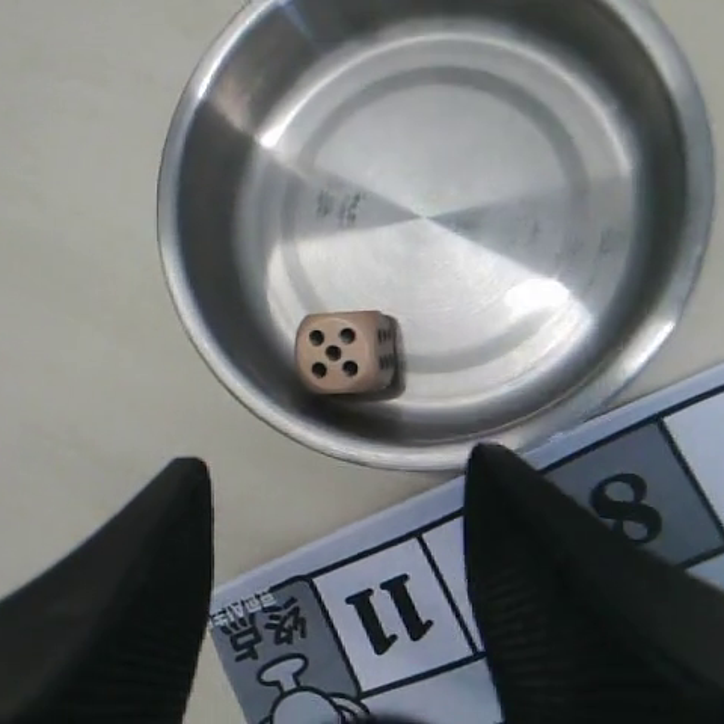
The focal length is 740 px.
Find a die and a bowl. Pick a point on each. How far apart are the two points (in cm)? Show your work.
Die: at (344, 347), depth ≈ 25.6 cm
Bowl: at (484, 172), depth ≈ 27.7 cm
Offset in the image plane ≈ 8.4 cm
Depth offset = 27.7 − 25.6 = 2.1 cm
Straight-line distance = √(offset in the image plane² + depth offset²) = √(8.4² + 2.1²) = 8.7 cm
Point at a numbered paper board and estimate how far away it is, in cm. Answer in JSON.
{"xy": [355, 626], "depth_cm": 27.9}
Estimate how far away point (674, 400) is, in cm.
25.1
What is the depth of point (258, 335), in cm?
28.4
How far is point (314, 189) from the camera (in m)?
0.297
